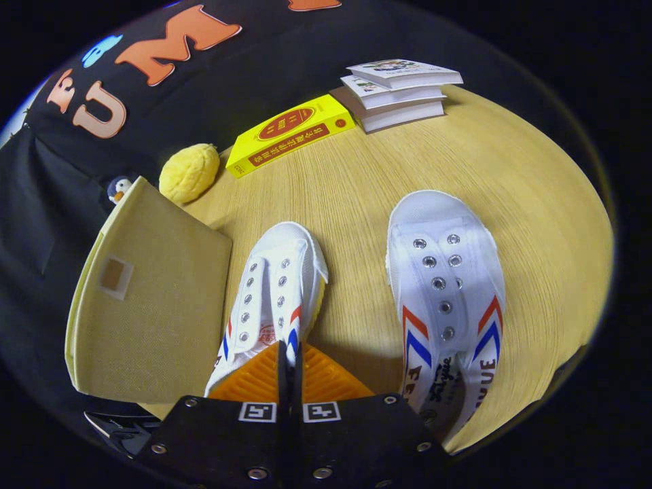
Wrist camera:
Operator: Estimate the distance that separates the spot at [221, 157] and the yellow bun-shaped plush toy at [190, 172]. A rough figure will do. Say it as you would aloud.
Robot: Two hundred nine millimetres.
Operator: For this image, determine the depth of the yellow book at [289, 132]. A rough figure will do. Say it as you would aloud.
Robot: Three hundred fifty-four millimetres.
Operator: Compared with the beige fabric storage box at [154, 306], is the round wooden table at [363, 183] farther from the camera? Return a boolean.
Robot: True
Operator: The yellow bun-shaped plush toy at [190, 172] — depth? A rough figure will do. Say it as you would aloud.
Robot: Three hundred ninety-three millimetres.
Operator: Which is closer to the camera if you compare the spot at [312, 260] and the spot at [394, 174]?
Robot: The spot at [312, 260].
